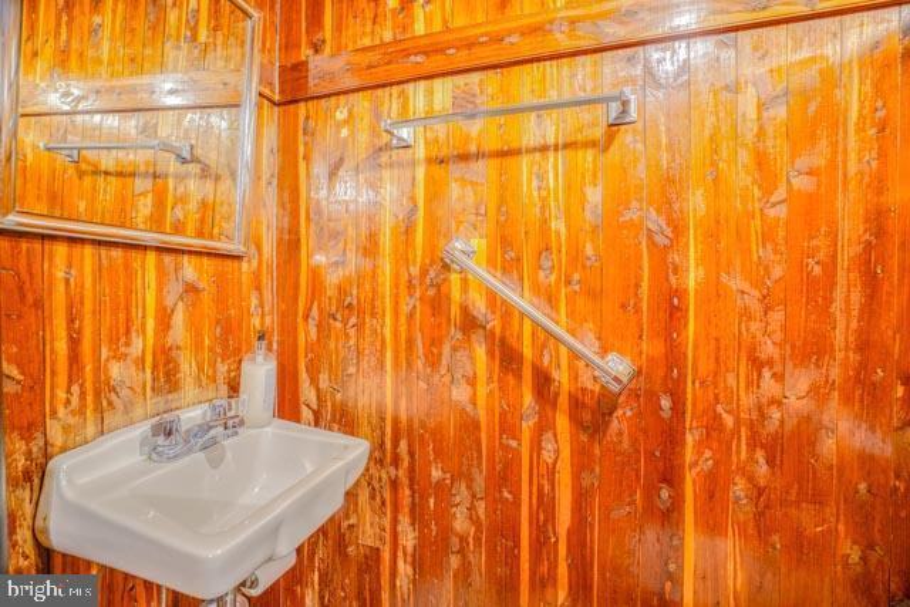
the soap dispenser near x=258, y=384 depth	103.5 cm
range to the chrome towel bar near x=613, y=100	85.4 cm
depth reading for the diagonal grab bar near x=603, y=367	88.5 cm
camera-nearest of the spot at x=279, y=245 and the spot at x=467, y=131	the spot at x=467, y=131
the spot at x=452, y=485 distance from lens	105.0 cm
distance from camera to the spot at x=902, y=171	80.9 cm
